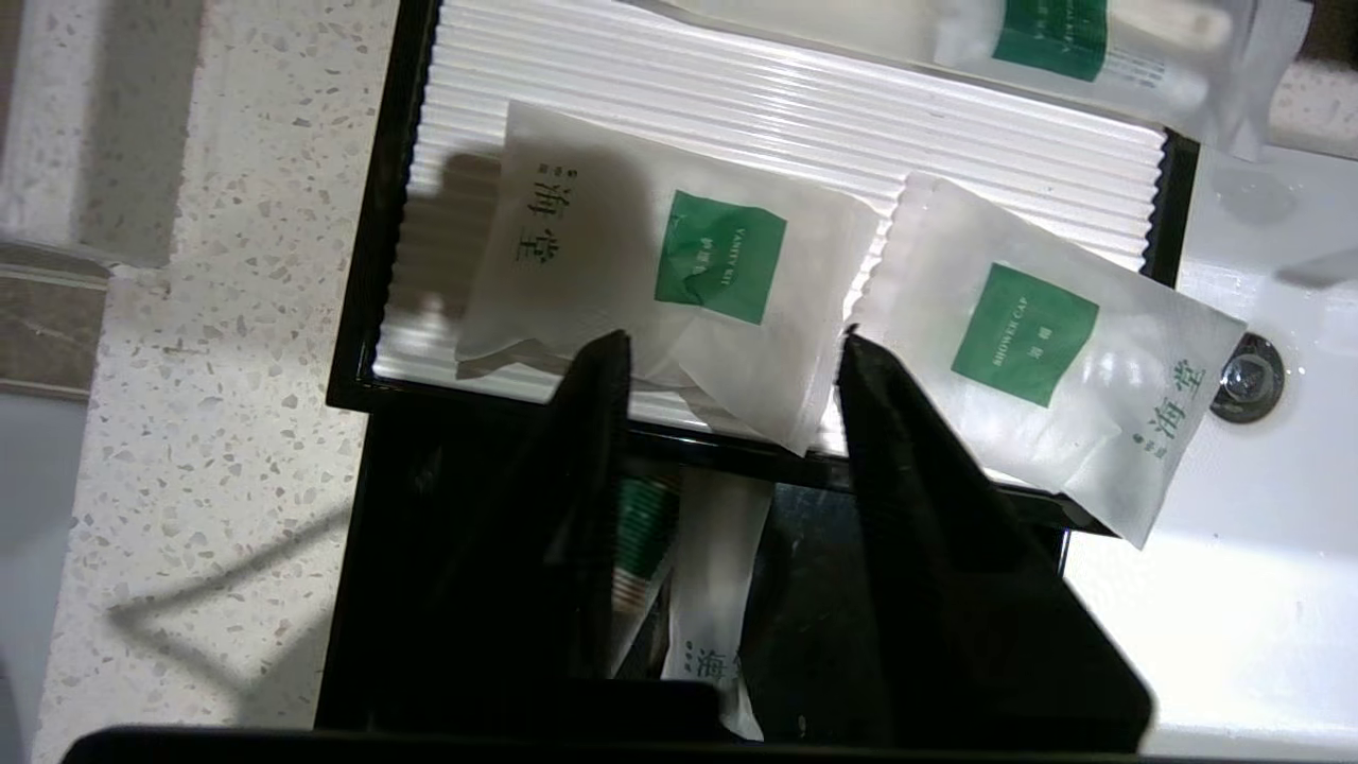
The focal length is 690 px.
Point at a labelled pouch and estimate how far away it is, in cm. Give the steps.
Pixel: (1063, 357)
Edge pixels: (868, 280), (1192, 435)
Size in the image = √((1192 − 868)² + (435 − 280)²) = 359 px
True size ≈ 9.3 cm
Distance from the camera = focal length × true size ÷ size in the image = 690 × 9.3 ÷ 359 = 17.9 cm
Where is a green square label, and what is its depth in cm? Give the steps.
Pixel: (1030, 327)
Edge pixels: (1004, 391), (1048, 283)
Size in the image = √((1048 − 1004)² + (391 − 283)²) = 117 px
True size ≈ 3.1 cm
Distance from the camera = focal length × true size ÷ size in the image = 690 × 3.1 ÷ 117 = 18.3 cm
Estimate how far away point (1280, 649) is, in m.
0.420
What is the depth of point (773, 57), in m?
0.186
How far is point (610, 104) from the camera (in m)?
0.182
